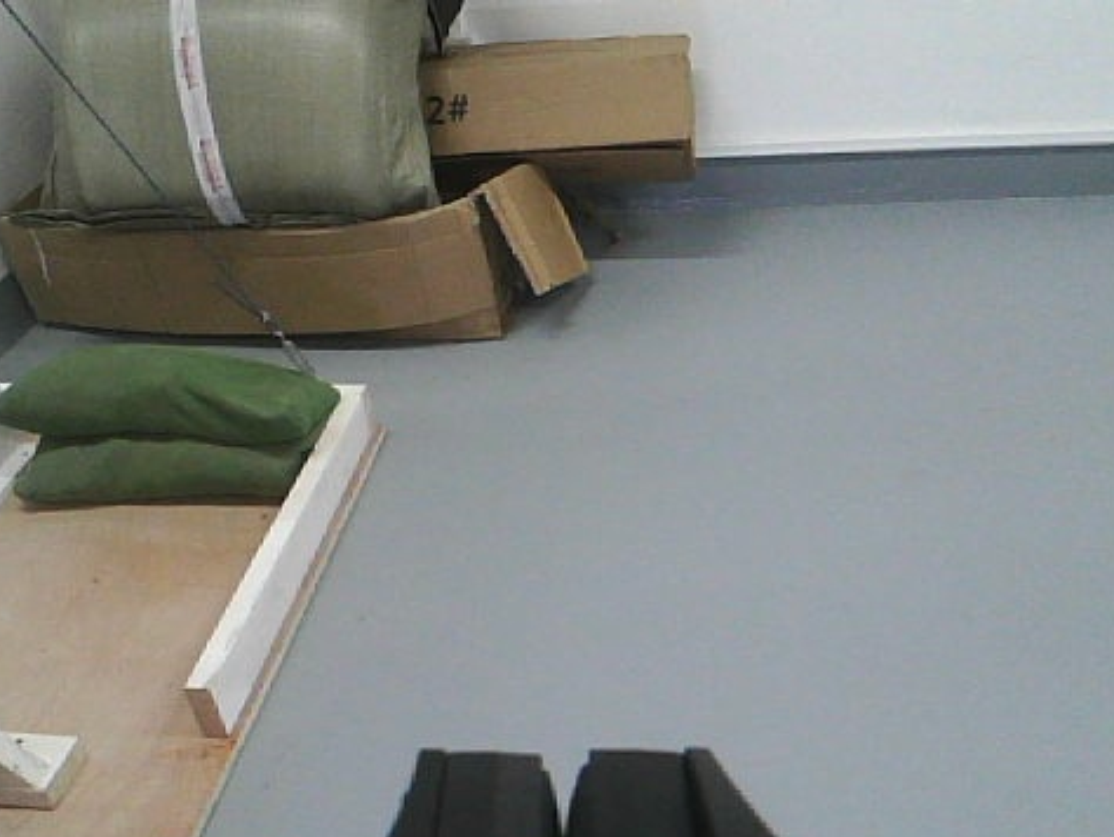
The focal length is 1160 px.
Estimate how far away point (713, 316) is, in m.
2.115
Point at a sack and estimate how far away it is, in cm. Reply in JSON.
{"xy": [259, 106], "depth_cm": 187.8}
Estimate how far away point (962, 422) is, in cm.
176.9
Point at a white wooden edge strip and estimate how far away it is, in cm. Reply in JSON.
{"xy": [222, 683], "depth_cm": 134.4}
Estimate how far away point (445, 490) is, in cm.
175.5
